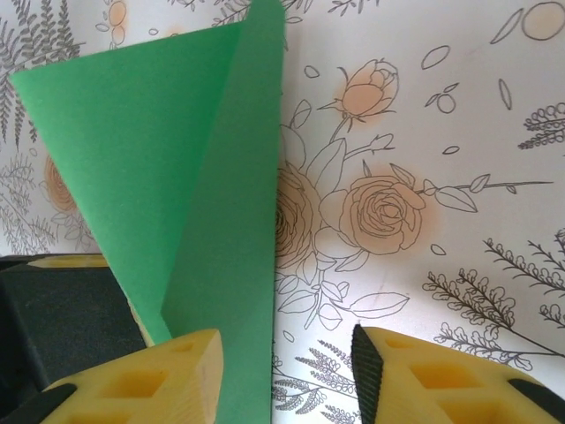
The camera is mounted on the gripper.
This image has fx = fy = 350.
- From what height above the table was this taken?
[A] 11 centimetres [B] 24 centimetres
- A
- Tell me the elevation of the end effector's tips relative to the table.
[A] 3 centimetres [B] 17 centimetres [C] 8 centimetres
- A
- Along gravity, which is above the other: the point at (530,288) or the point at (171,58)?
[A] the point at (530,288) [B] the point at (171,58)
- B
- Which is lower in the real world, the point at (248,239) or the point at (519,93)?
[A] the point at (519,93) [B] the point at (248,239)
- A
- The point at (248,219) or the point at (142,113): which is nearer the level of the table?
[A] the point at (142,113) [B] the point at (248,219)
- B
